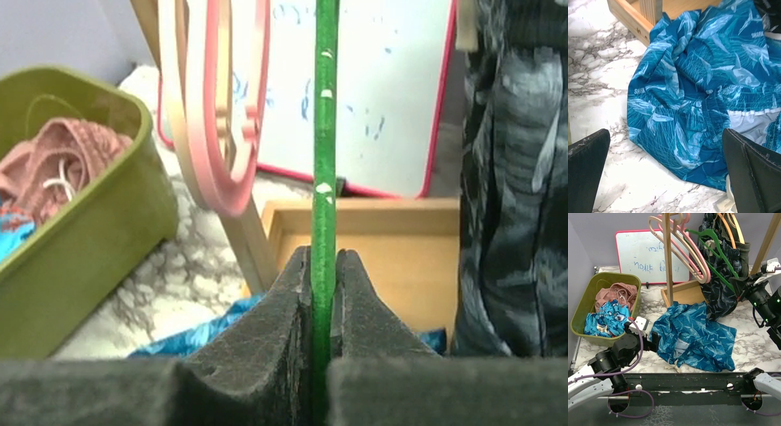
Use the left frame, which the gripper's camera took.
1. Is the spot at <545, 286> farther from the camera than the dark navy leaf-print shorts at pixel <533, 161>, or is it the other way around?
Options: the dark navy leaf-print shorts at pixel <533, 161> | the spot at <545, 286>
the spot at <545, 286>
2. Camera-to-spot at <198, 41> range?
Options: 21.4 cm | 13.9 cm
21.4 cm
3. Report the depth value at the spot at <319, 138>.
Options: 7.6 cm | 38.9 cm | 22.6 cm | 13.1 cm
13.1 cm
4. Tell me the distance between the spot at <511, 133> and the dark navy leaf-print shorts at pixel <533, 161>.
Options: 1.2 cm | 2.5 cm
1.2 cm
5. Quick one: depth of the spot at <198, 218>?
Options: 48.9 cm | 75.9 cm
75.9 cm
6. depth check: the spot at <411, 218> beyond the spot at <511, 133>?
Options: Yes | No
Yes
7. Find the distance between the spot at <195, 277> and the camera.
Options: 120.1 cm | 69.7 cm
69.7 cm
